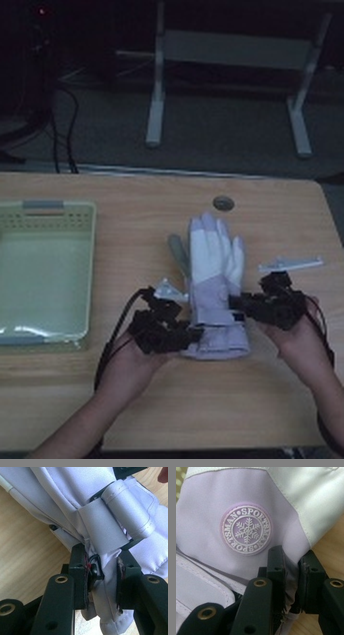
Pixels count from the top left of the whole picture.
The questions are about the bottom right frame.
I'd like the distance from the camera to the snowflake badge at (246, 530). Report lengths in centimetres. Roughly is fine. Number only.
9

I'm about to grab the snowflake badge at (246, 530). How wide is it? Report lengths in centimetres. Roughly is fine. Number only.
3

